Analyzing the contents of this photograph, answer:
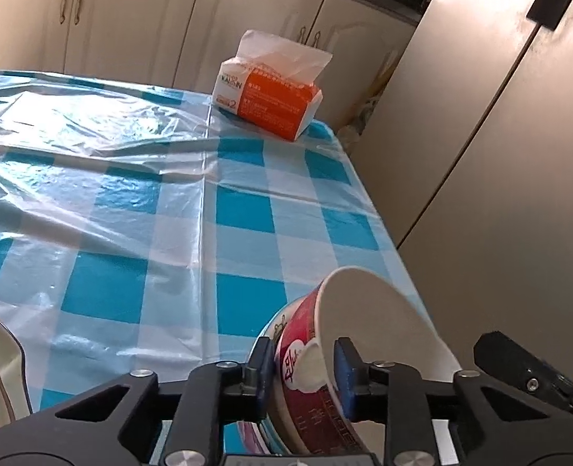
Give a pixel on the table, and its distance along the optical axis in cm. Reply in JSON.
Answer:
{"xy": [130, 204], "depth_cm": 30.7}

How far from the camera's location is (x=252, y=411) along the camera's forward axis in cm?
9.5

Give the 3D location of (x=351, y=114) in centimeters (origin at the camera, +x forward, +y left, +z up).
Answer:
(141.2, -23.8, 44.2)

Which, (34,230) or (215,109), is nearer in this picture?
(34,230)

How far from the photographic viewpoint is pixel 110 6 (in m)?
0.961

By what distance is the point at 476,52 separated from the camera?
0.676m

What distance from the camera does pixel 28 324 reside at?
0.648ft

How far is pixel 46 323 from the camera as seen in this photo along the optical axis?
204 millimetres

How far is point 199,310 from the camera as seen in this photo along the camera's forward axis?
25.2 cm

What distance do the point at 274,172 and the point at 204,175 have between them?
81mm

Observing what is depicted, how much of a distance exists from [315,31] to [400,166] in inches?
23.42

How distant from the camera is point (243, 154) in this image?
42.3 centimetres

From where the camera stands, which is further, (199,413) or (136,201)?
(136,201)

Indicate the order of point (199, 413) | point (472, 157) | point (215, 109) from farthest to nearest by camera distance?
point (472, 157)
point (215, 109)
point (199, 413)

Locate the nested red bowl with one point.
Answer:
(324, 372)

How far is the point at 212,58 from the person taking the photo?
116.8cm

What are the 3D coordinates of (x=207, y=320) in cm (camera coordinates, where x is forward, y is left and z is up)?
(24.9, 5.2, -5.6)

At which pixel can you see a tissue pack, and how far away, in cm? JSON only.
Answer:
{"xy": [270, 96], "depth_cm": 46.1}

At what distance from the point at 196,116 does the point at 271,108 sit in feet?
0.299

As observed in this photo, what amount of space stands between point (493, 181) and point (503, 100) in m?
0.154
